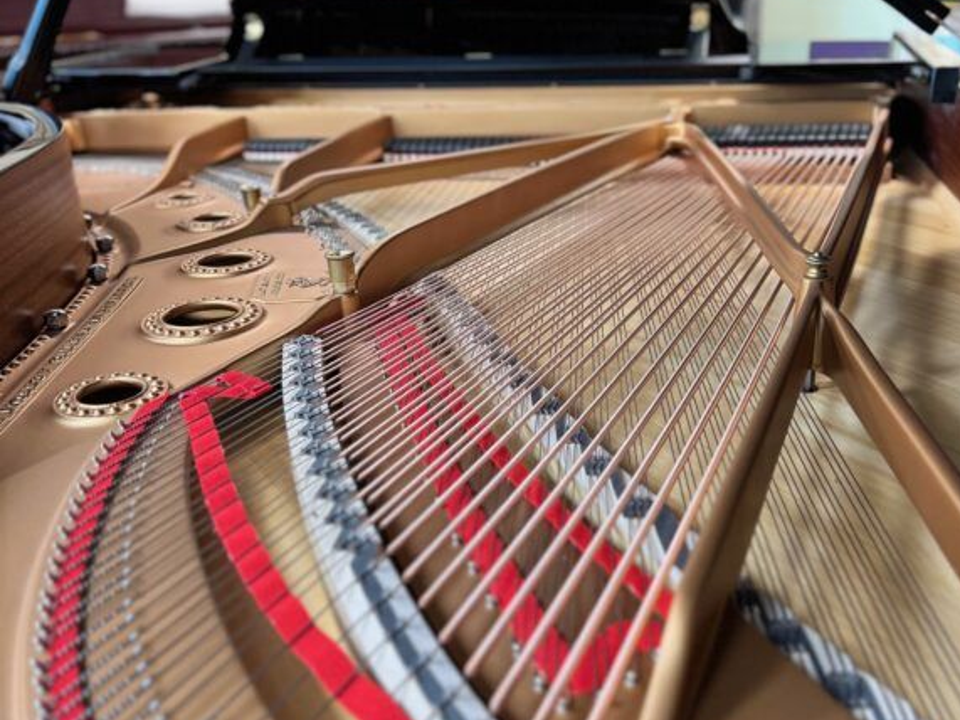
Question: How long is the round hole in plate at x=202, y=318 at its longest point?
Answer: 0.1 metres

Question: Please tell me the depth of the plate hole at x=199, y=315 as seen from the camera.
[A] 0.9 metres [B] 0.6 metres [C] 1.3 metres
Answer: C

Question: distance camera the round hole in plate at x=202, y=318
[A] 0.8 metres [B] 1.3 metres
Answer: B

